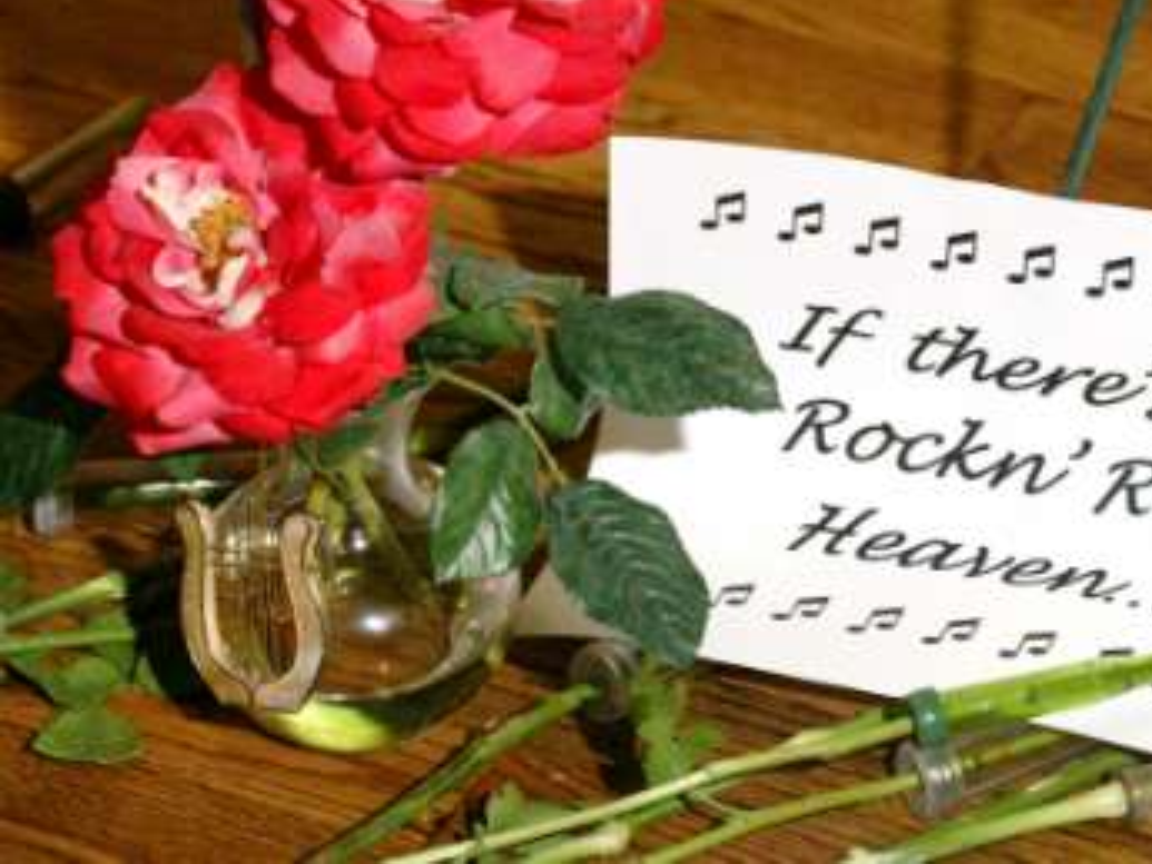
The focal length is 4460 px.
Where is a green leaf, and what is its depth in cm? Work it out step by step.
Location: (662, 355)
Edges: (555, 331), (776, 381)
Size in the image = √((776 - 555)² + (381 - 331)²) = 227 px
Actual size ≈ 5.2 cm
Depth = focal length × actual size / size in the image = 4460 × 5.2 / 227 = 102.2 cm
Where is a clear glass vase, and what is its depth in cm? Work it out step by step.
Location: (335, 598)
Edges: (185, 505), (472, 692)
Size in the image = √((472 - 185)² + (692 - 505)²) = 343 px
Actual size ≈ 8.4 cm
Depth = focal length × actual size / size in the image = 4460 × 8.4 / 343 = 109.2 cm
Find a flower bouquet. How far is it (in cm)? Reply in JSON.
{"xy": [375, 311], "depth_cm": 97.0}
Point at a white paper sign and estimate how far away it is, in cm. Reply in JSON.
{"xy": [1053, 442], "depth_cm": 110.7}
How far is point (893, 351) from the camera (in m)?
1.113
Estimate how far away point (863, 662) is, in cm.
111.1
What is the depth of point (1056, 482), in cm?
110.9
